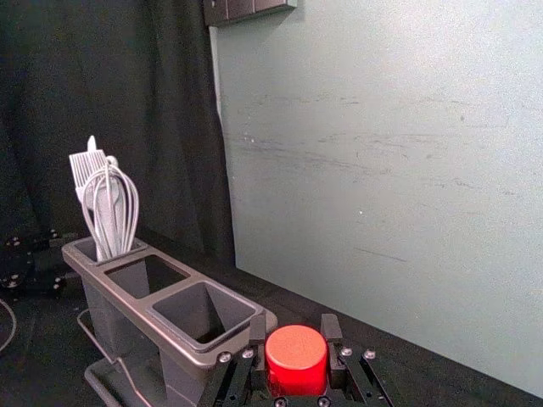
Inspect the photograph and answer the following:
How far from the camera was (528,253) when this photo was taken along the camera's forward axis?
0.56m

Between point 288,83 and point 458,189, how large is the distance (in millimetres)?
432

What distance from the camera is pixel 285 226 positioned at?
904 mm

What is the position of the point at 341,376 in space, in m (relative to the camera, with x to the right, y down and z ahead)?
(0.028, 0.070, 0.134)

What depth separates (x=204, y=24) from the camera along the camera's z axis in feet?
2.80

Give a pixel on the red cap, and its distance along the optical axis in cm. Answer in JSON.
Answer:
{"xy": [296, 359], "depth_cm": 13.2}

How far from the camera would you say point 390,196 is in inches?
27.10

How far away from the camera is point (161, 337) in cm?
19.6

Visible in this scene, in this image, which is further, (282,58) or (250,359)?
(282,58)

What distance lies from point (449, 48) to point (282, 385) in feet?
2.00

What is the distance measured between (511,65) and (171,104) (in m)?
0.74

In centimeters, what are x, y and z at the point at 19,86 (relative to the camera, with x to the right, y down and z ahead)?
(-53.1, -24.8, 69.8)

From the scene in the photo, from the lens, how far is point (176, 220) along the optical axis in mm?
1006

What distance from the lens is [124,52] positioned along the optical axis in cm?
79.6

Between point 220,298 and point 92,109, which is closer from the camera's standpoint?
point 220,298

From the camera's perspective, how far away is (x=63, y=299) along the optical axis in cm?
51.7

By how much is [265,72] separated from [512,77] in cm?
50.8
